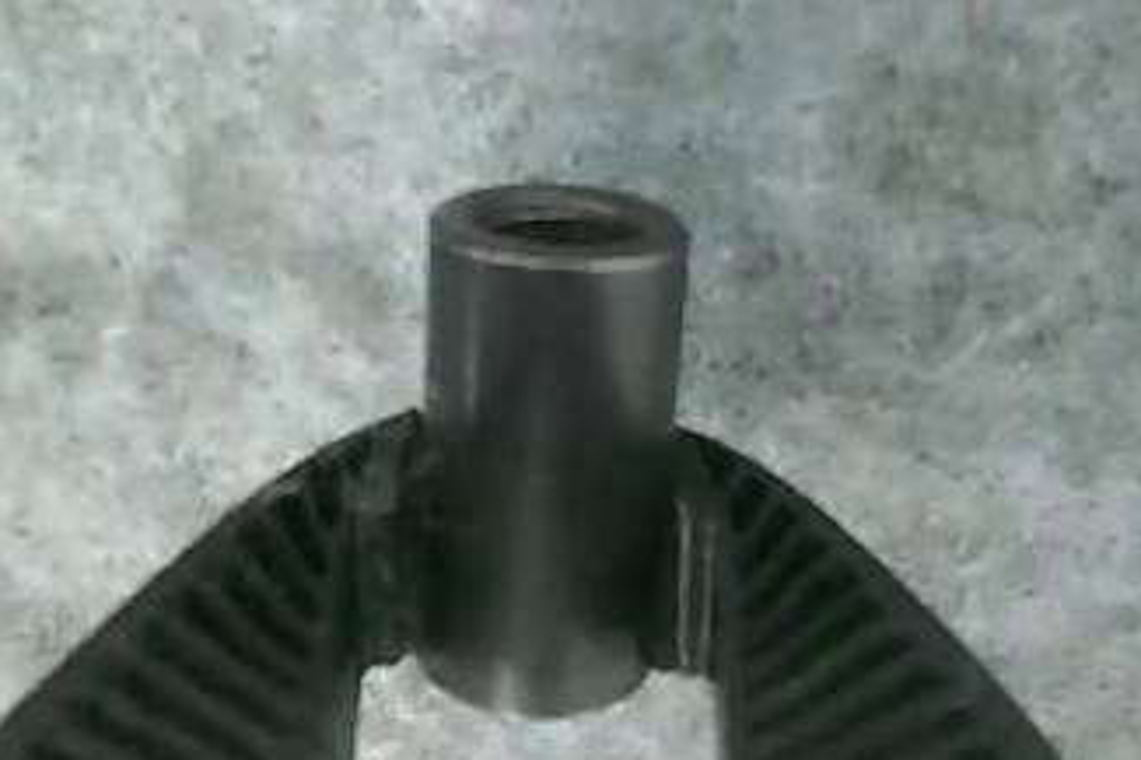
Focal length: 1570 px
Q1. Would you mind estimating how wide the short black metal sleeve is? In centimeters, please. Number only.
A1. 1.8

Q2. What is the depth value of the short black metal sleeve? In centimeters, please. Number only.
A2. 10.9

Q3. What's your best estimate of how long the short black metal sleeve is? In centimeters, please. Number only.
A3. 3.9

